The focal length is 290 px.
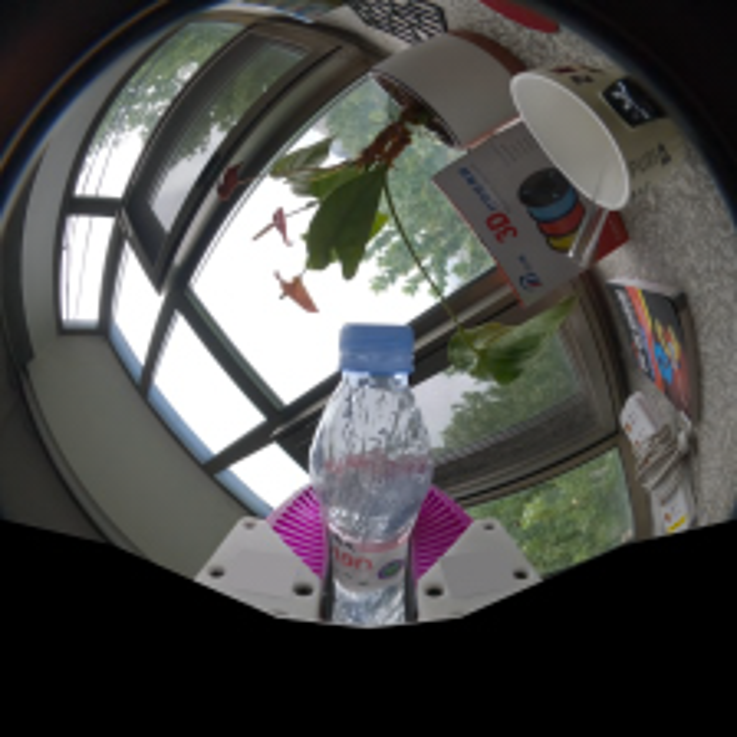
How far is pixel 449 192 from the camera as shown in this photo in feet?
0.959

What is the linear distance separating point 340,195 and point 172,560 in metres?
2.108

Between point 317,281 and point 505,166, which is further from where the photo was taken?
point 317,281

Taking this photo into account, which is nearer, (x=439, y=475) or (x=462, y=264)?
(x=462, y=264)

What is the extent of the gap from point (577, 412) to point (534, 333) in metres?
0.619

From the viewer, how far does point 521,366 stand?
0.323 metres

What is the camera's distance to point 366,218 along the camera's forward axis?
324mm

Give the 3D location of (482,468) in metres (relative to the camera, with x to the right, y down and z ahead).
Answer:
(0.395, 0.354, 0.909)

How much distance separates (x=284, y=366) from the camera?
100.4cm

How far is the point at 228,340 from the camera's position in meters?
1.037

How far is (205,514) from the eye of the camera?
1.564 meters

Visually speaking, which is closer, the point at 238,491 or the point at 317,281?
the point at 317,281

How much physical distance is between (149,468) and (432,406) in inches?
70.42

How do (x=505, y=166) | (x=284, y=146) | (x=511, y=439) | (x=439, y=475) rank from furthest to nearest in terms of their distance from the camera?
(x=439, y=475)
(x=511, y=439)
(x=284, y=146)
(x=505, y=166)

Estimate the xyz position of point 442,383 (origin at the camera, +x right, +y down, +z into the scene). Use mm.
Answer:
(216, 46, 830)

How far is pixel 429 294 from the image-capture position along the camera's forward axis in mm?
721

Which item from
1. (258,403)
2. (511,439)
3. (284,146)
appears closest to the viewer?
(284,146)

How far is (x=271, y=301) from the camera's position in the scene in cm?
88.5

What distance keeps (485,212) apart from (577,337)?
44.7 centimetres

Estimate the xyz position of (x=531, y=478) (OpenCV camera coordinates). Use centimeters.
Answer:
(51.7, 35.4, 76.0)

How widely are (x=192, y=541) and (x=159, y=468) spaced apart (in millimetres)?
541

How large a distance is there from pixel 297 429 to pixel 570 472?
38.79 inches

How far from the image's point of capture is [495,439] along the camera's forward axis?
0.853m
